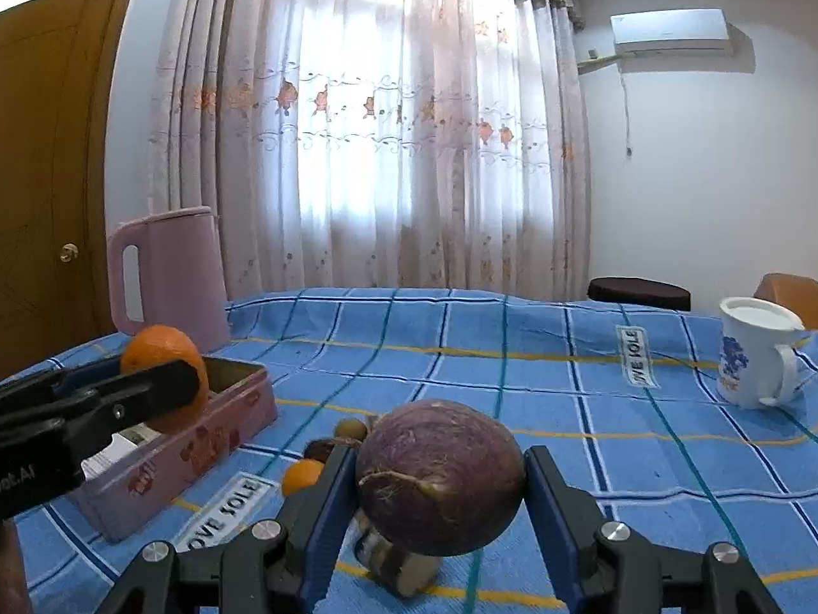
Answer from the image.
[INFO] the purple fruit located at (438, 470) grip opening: 0.046m
